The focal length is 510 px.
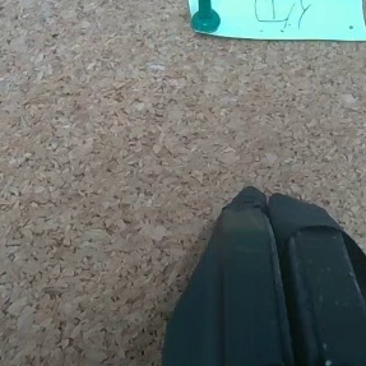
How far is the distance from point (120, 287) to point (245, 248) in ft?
0.10

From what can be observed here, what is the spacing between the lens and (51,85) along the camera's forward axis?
0.394ft

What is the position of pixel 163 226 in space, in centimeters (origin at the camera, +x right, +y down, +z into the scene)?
(-0.4, 0.9, 10.4)

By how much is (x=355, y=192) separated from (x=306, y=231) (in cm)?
3.9

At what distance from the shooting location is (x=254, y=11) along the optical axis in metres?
0.14

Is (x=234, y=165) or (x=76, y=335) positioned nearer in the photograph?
(x=76, y=335)

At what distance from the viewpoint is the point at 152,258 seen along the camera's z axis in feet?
0.33

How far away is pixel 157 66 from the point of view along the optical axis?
12.6 cm

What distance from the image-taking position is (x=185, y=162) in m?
0.11

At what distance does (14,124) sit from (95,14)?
0.132 feet

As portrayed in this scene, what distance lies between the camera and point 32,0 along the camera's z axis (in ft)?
0.44

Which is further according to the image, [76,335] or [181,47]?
[181,47]

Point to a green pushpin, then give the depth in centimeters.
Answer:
(203, 2), 13.0 centimeters

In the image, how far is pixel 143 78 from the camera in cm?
12.4

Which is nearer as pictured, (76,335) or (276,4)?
(76,335)

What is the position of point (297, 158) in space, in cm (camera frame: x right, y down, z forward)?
(2.7, -0.6, 11.6)

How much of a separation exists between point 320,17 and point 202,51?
0.129 feet

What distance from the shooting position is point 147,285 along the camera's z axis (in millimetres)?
98
